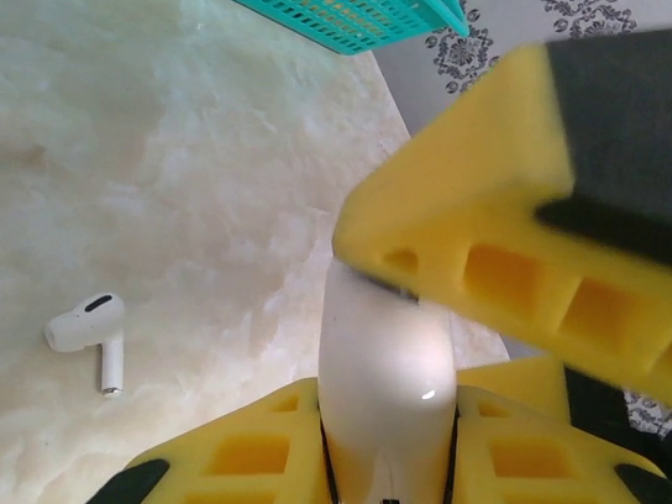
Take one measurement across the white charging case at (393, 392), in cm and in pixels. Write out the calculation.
True size ≈ 2.0 cm
Edge pixels: (319, 392), (456, 392)
Size in the image = 456 - 319 = 137 px
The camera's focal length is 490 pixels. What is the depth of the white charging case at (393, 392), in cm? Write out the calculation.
Distance = focal length · true size / size in the image = 490 · 2.0 / 137 = 7.2 cm
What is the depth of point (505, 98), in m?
0.06
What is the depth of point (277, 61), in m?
0.34
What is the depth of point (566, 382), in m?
0.13
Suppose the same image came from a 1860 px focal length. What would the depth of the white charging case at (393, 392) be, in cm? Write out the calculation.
Distance = focal length · true size / size in the image = 1860 · 2.0 / 137 = 27.2 cm
